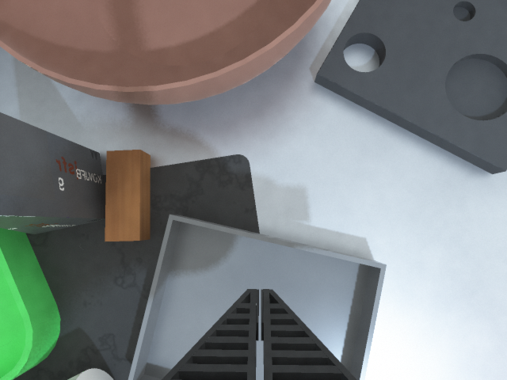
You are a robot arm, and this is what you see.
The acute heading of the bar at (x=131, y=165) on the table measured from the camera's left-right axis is 88 deg.
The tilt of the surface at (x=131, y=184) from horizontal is 0 deg.
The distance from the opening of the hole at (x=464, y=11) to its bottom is 0.006 meters.
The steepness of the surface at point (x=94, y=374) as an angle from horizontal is 90 deg.
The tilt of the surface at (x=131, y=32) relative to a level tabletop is 0 deg.
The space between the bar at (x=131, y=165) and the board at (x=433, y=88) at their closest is 0.136 meters.
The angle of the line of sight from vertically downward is 7 deg.
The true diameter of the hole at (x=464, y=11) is 0.015 meters.
